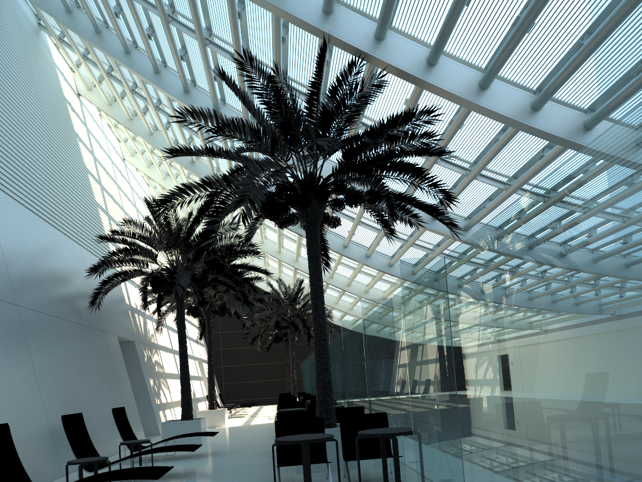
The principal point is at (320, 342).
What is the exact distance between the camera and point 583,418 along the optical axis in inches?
134

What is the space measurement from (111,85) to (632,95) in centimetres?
1650

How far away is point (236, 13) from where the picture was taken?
10.4m

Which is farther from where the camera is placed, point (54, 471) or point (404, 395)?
point (54, 471)

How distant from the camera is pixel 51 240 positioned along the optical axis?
13.1 meters

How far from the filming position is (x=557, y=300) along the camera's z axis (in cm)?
364

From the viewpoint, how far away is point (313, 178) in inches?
357

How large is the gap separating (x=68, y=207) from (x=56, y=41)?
683 centimetres

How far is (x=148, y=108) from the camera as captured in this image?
64.0 feet

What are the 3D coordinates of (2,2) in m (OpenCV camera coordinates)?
(-8.59, -9.17, 14.73)

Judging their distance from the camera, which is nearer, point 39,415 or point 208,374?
point 39,415

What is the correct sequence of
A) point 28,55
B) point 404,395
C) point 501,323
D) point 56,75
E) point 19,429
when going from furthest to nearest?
point 56,75 > point 28,55 > point 19,429 > point 404,395 > point 501,323

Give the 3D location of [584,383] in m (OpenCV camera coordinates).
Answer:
(1.63, 0.25, 3.38)

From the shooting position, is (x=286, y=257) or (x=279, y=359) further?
(x=279, y=359)

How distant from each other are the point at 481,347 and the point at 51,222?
1206 cm

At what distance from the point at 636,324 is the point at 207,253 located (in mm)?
12117

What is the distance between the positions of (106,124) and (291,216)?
1952 cm

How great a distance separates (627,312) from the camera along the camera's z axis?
292cm

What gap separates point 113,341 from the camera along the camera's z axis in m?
15.9

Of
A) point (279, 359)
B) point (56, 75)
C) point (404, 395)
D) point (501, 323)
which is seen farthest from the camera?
point (279, 359)

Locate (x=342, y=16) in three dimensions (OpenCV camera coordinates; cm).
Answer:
(36, -541, 907)

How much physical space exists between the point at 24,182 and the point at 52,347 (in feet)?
13.4

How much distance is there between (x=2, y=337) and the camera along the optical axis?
364 inches
